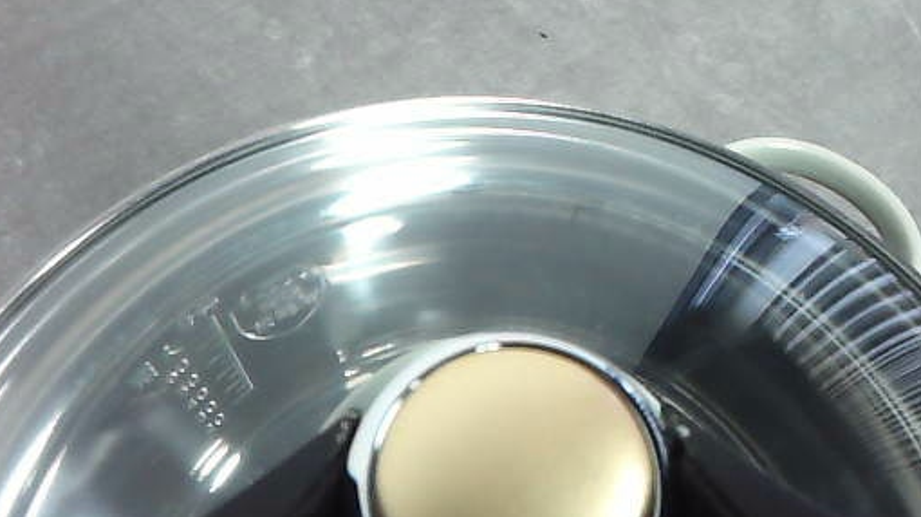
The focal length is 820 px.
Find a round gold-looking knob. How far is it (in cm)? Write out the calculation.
Position in the image: (517, 470)
Edges: (374, 488), (656, 488)
Span in pixels = 656 - 374 = 282 px
Actual span ~ 3.5 cm
Distance from the camera = focal length * actual span / span in pixels = 820 * 3.5 / 282 = 10.2 cm
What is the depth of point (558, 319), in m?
0.209
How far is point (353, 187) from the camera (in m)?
0.200
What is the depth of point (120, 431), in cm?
18.5
